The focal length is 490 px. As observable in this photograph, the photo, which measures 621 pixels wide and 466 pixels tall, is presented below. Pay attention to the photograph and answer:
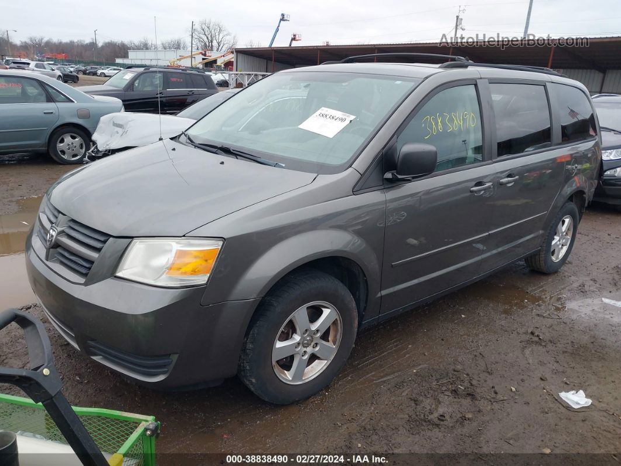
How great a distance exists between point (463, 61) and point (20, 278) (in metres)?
3.97

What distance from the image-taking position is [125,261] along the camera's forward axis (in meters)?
2.19

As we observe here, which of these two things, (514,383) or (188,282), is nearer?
(188,282)

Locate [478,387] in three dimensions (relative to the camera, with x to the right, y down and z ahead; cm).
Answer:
(103, 94, 298)

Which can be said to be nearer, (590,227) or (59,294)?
(59,294)

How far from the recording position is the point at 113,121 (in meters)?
6.79

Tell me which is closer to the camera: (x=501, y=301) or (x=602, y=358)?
(x=602, y=358)

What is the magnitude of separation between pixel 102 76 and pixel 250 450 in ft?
192

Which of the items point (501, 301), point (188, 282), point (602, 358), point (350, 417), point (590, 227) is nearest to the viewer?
point (188, 282)

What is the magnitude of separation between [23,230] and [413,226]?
4.37 m

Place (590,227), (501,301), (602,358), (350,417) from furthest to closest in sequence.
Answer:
(590,227) → (501,301) → (602,358) → (350,417)

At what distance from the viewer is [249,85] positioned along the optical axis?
4.09 meters

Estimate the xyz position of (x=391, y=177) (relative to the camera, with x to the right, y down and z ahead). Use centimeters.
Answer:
(46, -32, 278)

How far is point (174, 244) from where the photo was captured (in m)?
2.17

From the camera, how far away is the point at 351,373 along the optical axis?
3.05 meters

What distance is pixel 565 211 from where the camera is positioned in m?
4.56

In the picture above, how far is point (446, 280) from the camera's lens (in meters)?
3.40

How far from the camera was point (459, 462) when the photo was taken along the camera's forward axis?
238 cm

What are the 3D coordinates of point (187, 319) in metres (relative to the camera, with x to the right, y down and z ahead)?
(-0.54, 0.38, 2.14)

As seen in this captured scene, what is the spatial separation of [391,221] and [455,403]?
111 centimetres

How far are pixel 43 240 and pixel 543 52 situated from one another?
2375 cm

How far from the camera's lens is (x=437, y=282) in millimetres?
3330

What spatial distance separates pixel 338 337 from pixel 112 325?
1.22 metres
